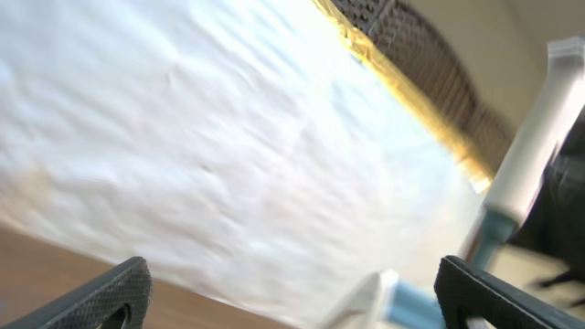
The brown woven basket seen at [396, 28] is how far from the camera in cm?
~75.9 cm

